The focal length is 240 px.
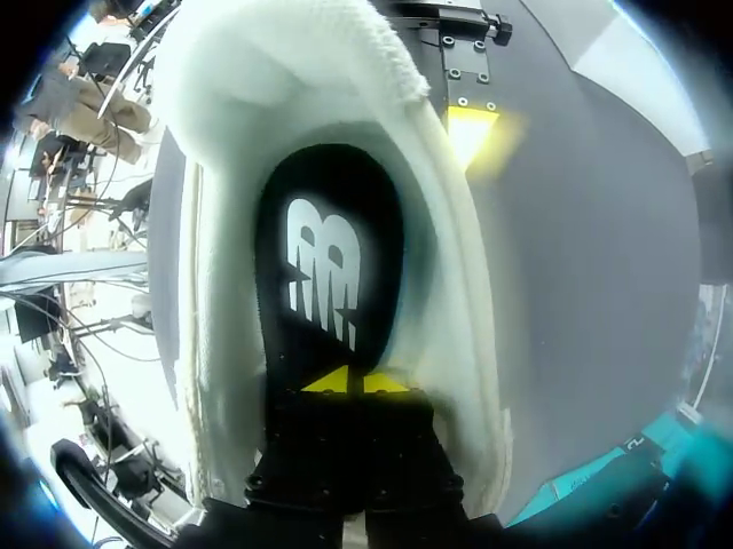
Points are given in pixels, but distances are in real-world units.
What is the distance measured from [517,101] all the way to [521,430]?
209 mm

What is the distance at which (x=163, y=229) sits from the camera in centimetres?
15.5

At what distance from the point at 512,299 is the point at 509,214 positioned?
1.82 inches

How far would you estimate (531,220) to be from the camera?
107mm

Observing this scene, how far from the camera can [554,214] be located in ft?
0.34

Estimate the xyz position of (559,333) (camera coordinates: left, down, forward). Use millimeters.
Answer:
(-124, 35, 108)

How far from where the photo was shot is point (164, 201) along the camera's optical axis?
0.502 feet

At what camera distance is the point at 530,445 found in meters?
0.12

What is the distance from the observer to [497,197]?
108 mm

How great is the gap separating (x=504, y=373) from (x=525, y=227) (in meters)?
0.09

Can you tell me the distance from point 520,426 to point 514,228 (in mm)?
134

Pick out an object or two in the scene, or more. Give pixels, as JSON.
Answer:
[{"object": "black insole", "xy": [333, 269]}]

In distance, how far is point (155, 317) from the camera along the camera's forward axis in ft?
0.55

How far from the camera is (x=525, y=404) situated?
0.378ft

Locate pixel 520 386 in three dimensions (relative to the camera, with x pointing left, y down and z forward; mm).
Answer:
(-101, 68, 115)
